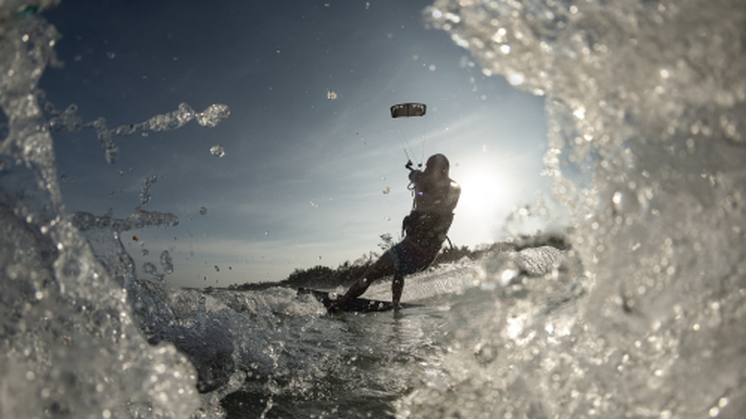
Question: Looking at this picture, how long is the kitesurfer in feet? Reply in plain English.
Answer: 5.0ft.

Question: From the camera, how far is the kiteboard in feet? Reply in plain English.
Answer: Estimated at 12.6ft.

